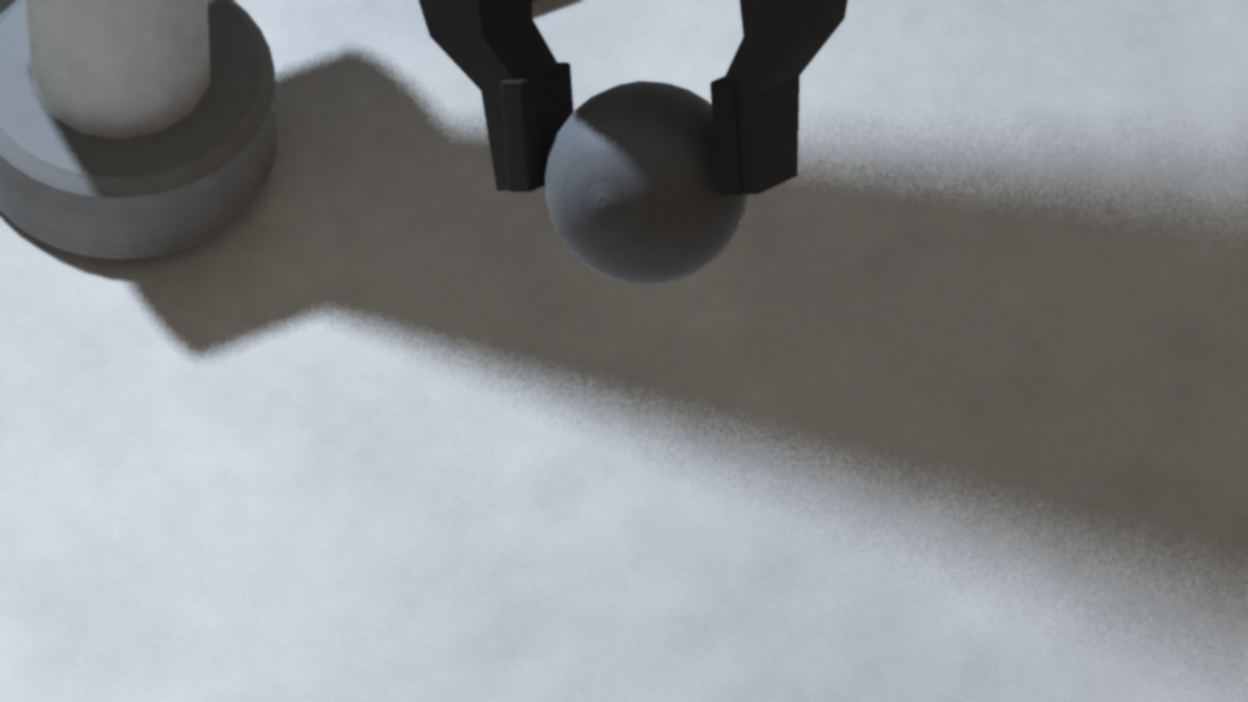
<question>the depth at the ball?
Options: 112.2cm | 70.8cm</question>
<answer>112.2cm</answer>
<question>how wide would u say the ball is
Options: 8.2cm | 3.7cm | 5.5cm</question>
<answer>3.7cm</answer>
